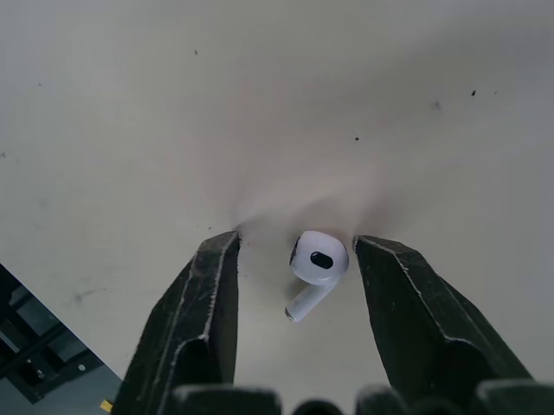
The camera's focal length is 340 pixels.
(1) Is the spot at pixel (324, 113) out past 15 centimeters from the camera?
(1) Yes
(2) No
Solution: (2) No
(2) How far away from the viewer does the spot at pixel (327, 284) sit?
(1) 4 centimeters
(2) 9 centimeters
(3) 6 centimeters
(4) 14 centimeters
Solution: (2) 9 centimeters
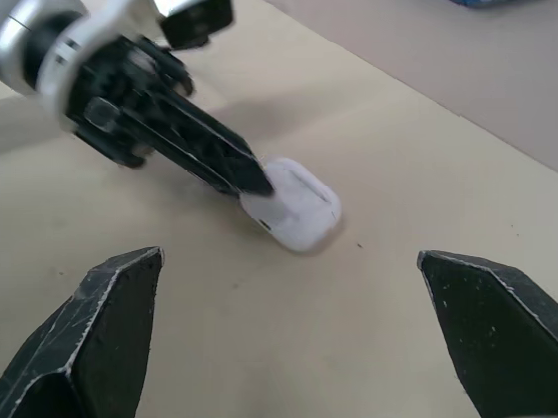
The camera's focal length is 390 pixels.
(3) Is the spot at pixel (50, 69) out past 10 centimeters from the camera?
(1) No
(2) Yes
Solution: (2) Yes
(4) How far away from the viewer does the spot at pixel (165, 212) sit?
(1) 21 centimeters
(2) 13 centimeters
Solution: (1) 21 centimeters
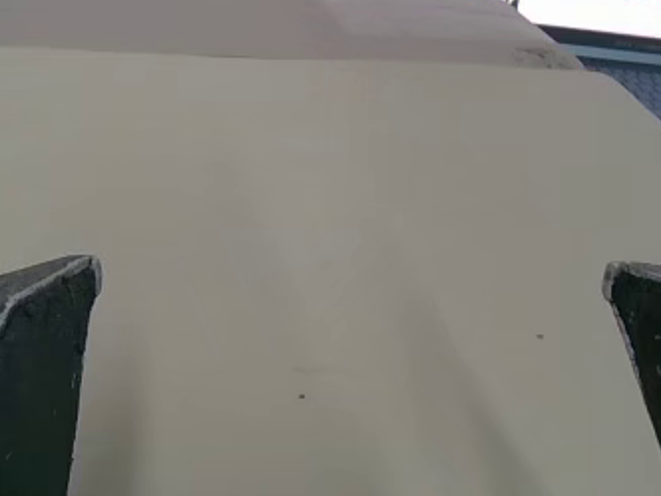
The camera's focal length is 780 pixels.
(5) Is the spot at pixel (482, 48) out past 20 centimeters from the camera?
(1) No
(2) Yes
Solution: (2) Yes
(6) How far away from the viewer does the spot at pixel (468, 257) sit?
(1) 20 centimeters
(2) 56 centimeters
(3) 33 centimeters
Solution: (1) 20 centimeters
